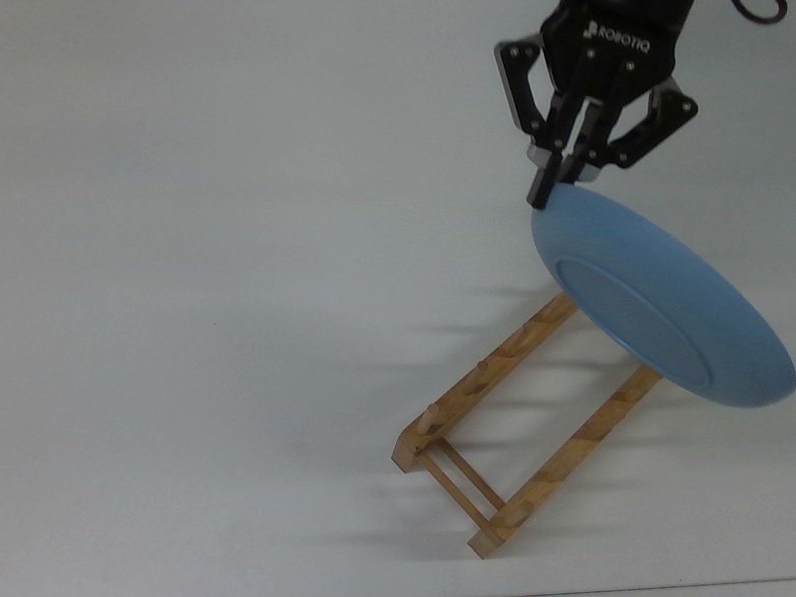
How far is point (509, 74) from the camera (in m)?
0.548
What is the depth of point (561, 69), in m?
0.549
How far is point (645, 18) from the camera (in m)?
0.517
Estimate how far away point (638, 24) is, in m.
0.537
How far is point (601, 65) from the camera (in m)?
0.547
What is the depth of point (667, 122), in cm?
55.4
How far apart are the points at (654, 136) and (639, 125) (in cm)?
1.4
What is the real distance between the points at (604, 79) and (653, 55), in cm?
3.2
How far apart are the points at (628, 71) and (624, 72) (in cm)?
0.2
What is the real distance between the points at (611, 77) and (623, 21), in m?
0.033
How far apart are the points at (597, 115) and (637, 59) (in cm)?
4.0
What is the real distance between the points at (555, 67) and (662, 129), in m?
0.077
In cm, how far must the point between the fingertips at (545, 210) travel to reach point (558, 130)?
5.4
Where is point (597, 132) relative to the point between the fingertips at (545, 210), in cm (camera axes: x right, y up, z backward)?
2.6, 4.7, 2.4
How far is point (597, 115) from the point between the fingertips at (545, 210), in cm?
6.8
